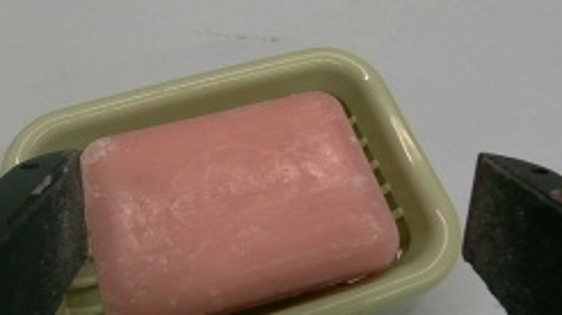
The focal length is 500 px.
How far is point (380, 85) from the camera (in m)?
0.160
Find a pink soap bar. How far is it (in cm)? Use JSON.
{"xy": [236, 208], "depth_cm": 12.5}
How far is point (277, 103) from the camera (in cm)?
14.1
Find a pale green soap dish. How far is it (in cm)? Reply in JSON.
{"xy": [428, 220], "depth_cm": 14.0}
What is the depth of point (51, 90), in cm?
19.7
